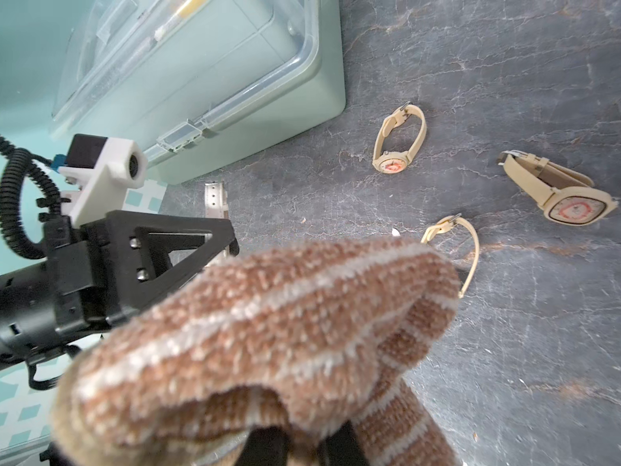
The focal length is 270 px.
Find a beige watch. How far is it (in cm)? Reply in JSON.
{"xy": [563, 192], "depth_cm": 20.4}
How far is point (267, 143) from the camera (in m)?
0.409
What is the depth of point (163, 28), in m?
0.259
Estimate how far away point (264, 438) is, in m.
0.063
